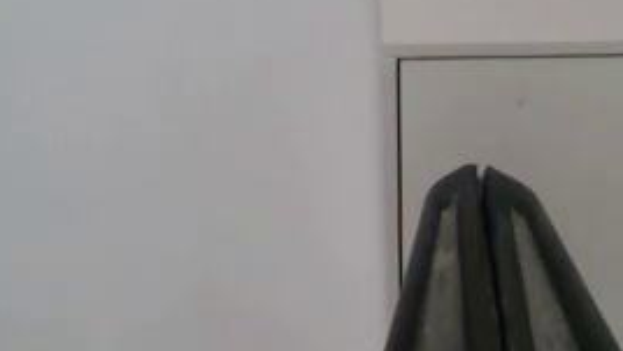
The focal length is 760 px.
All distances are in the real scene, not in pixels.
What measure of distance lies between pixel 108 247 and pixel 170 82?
10.68 inches

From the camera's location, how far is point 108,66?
0.918 meters

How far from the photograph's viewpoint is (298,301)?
1.099 m

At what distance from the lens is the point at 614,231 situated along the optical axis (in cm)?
61.9

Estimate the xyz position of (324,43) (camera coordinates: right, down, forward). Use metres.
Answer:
(0.018, -0.149, 0.882)

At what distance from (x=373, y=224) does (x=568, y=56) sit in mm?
508

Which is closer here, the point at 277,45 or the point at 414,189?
the point at 414,189

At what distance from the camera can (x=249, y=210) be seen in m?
1.015

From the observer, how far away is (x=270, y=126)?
945 millimetres

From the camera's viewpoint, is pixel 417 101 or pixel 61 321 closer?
pixel 417 101

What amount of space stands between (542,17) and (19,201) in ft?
2.391

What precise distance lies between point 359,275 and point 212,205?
224mm

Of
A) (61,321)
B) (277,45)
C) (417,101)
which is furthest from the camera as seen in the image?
(61,321)

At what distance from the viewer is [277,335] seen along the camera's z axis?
1.139 metres

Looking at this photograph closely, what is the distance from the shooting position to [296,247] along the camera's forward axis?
1045 mm

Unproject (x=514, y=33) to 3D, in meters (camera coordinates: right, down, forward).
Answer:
(0.148, -0.102, 0.543)

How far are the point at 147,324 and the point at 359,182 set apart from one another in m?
0.394

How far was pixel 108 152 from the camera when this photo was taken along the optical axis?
3.218ft

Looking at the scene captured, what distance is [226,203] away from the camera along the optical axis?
3.315 ft

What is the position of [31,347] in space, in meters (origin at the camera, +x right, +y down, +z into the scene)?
(-0.408, 0.257, 1.175)

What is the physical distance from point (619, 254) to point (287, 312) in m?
0.581

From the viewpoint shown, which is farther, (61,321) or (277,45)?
(61,321)

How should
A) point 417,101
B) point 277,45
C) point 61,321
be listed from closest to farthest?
1. point 417,101
2. point 277,45
3. point 61,321
